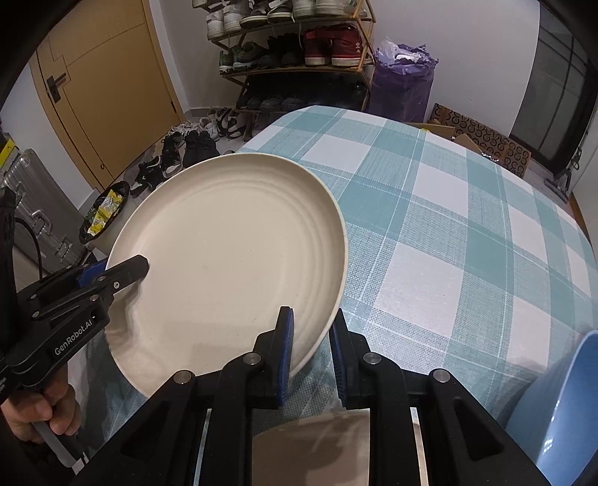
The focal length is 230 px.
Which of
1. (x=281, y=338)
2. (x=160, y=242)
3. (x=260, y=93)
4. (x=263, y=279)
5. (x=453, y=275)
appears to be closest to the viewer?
(x=281, y=338)

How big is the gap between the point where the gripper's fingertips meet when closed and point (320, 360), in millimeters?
56

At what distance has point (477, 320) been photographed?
0.166 metres

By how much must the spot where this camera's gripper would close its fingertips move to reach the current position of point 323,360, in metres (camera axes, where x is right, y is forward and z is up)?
(0.010, 0.036, -0.042)

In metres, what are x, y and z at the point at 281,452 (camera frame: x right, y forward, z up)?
(-0.019, 0.114, -0.133)

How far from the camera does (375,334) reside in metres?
0.172

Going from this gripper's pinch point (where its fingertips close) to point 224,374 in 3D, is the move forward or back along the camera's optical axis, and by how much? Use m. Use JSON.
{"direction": "back", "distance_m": 0.062}

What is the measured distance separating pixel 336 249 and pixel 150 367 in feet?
0.502

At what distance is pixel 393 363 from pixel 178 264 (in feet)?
0.533

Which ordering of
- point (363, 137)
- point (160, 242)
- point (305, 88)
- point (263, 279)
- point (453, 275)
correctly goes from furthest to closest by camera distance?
point (305, 88) → point (363, 137) → point (453, 275) → point (160, 242) → point (263, 279)

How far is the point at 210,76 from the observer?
110.3 cm

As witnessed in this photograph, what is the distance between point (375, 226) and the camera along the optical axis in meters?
0.225

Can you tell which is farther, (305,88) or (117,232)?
(305,88)

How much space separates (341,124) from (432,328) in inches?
13.17

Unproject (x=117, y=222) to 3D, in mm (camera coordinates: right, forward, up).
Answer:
(-600, 523, 113)

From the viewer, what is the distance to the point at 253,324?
0.441 ft

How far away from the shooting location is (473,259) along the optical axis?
7.78 inches

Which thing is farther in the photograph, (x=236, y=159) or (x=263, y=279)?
(x=236, y=159)

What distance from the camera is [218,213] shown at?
17.7cm

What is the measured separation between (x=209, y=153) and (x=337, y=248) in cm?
115.9

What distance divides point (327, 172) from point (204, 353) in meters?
0.238

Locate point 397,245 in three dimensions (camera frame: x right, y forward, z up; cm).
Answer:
(8.6, 21.2, 1.3)

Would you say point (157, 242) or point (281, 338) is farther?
point (157, 242)

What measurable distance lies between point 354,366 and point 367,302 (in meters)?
0.116

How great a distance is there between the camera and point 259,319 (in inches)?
5.33

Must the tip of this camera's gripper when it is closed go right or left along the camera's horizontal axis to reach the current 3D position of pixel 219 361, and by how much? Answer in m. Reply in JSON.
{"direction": "left", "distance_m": 0.057}

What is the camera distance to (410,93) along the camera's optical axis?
0.517 m
